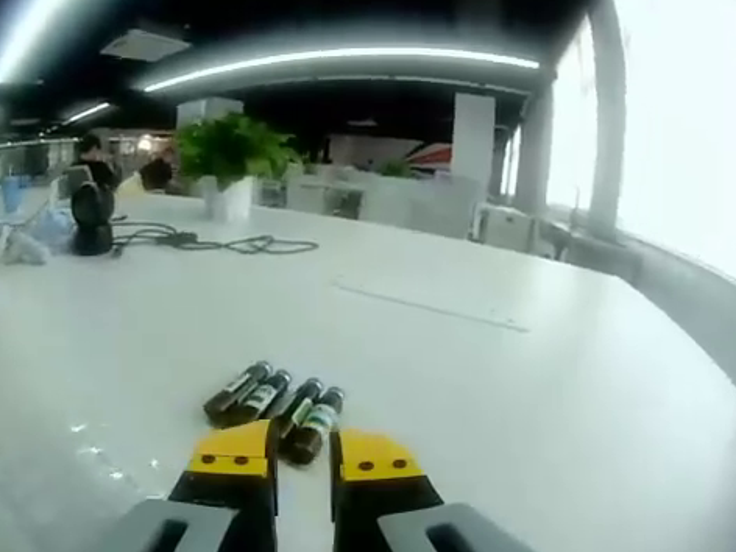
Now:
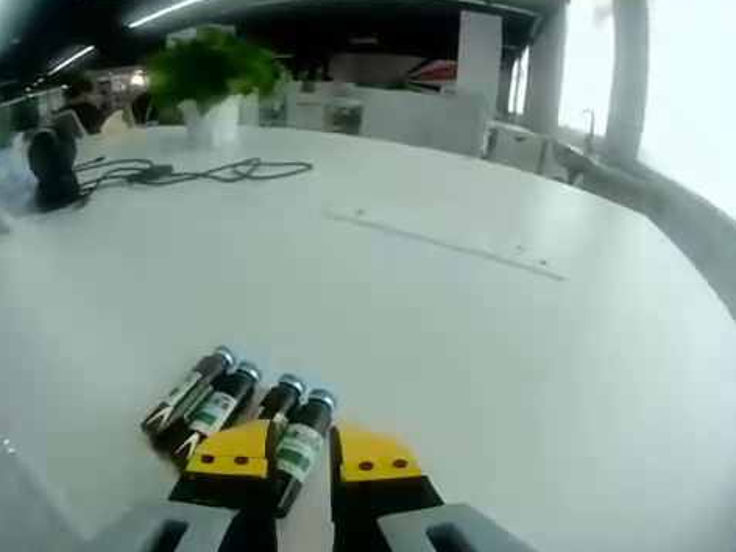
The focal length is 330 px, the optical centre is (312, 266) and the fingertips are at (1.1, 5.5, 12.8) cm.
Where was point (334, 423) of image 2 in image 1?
[335, 425]
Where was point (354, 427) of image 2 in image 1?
[354, 429]
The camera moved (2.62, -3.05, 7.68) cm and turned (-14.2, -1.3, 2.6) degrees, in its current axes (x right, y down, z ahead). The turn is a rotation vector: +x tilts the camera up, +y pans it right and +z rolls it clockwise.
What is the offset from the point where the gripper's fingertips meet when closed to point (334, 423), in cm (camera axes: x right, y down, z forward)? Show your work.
In image 1: (335, 425)
Lens distortion: small
Corrected for the turn = (335, 425) rotated by (14.2, 1.3, -2.6) degrees = (345, 332)
Parallax in y = 332 - 423 = -91 px
Pixels from centre = 332 - 266 = 66 px
Depth = (focal length * move down - pixels from centre * move ahead) / parallax = (330 * (-3.05) - 66 * 7.68) / (-91) = (-1006.5 - 506.88) / (-91) = -1513.38 / (-91) = 16.6 cm
Right of the camera: about 1.2 cm
Down from the camera: about 8.5 cm
From the fingertips = (right, down, depth) - fingertips = (1.2, 8.5, 16.6) - (1.1, 5.5, 12.8) = (0.1, 3.0, 3.8) cm
Between the fingers? no
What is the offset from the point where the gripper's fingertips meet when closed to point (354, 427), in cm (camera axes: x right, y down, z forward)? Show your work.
In image 1: (354, 429)
Lens distortion: large, but it has little effect on this depth
Corrected for the turn = (354, 429) rotated by (14.2, 1.3, -2.6) degrees = (363, 335)
Parallax in y = 335 - 427 = -92 px
Pixels from centre = 335 - 266 = 69 px
Depth = (focal length * move down - pixels from centre * move ahead) / parallax = (330 * (-3.05) - 69 * 7.68) / (-92) = (-1006.5 - 529.92) / (-92) = -1536.42 / (-92) = 16.7 cm
Right of the camera: about 2.3 cm
Down from the camera: about 8.9 cm
From the fingertips = (right, down, depth) - fingertips = (2.3, 8.9, 16.7) - (1.1, 5.5, 12.8) = (1.2, 3.4, 3.9) cm
Between the fingers? no
